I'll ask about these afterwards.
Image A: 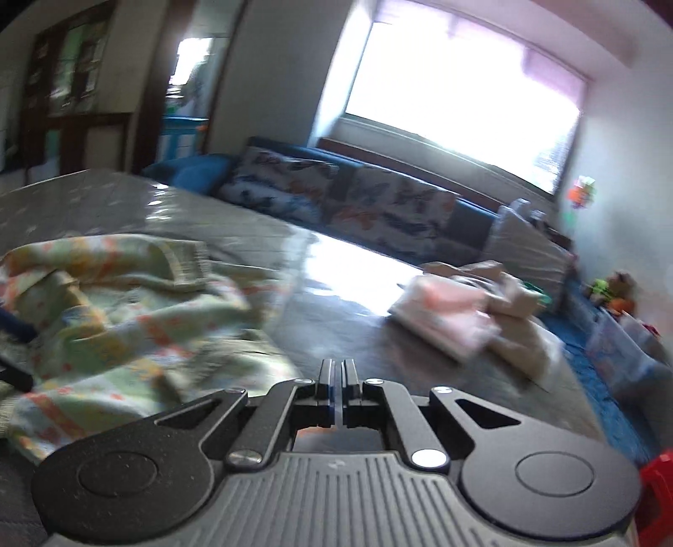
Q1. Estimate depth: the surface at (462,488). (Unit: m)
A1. 0.05 m

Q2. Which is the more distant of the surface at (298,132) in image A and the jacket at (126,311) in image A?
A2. the surface at (298,132) in image A

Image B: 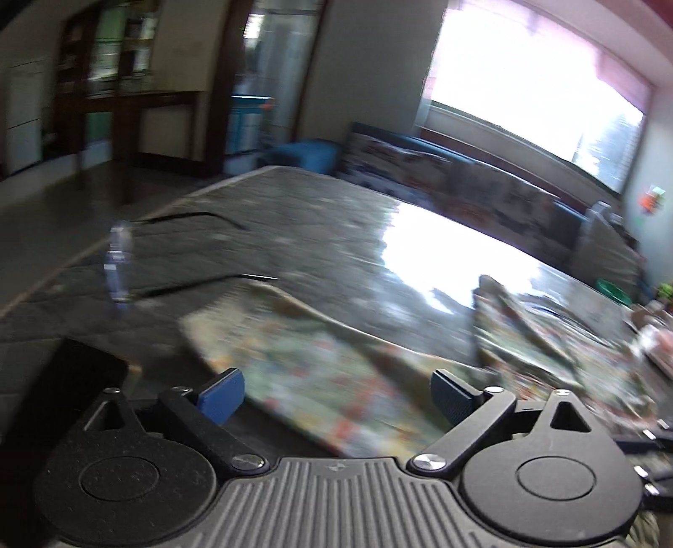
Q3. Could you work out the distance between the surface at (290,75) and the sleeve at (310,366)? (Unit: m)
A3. 4.12 m

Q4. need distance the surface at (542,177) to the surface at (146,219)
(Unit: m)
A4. 2.76 m

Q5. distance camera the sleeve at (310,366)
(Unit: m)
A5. 0.22 m

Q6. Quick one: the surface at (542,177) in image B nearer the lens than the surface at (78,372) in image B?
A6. no

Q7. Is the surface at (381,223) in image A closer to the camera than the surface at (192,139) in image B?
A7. yes

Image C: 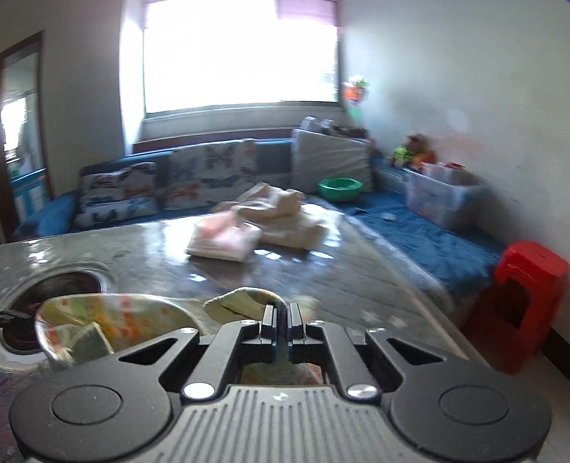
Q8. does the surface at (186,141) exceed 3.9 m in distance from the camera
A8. no

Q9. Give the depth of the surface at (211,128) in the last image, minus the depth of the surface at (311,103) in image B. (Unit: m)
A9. 0.64 m

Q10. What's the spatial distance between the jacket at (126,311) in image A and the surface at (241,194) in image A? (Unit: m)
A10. 1.53 m

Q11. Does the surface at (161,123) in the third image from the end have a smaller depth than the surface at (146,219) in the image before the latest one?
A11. no

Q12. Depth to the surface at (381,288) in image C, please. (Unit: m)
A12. 0.41 m

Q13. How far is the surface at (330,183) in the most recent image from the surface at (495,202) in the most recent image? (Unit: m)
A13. 1.10 m

